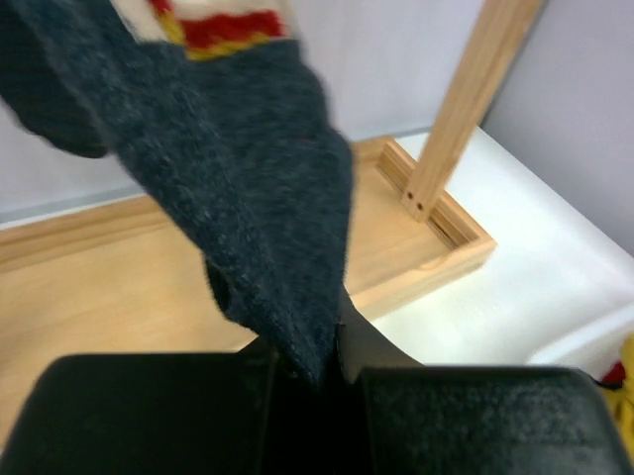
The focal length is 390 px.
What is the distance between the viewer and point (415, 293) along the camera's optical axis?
0.45 metres

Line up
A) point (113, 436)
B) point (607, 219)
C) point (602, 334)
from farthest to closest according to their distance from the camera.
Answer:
point (607, 219) → point (602, 334) → point (113, 436)

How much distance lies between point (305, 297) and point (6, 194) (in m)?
0.55

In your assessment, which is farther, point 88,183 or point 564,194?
point 564,194

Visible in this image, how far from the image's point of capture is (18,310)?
0.39 m

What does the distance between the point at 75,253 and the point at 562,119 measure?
758 mm

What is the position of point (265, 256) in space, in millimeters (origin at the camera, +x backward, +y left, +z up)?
(-84, 12, -4)

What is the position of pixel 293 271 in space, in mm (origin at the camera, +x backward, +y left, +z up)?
(-88, 6, -8)

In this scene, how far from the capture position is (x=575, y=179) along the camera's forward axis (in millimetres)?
663

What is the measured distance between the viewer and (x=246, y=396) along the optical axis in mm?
34

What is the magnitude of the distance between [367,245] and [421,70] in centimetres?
34.1

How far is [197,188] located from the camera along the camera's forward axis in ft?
0.24

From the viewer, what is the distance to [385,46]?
57.7 cm

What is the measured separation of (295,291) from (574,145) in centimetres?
72.9

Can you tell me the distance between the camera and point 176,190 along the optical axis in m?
0.07

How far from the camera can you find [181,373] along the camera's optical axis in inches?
1.34

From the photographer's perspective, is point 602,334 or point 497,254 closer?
point 602,334
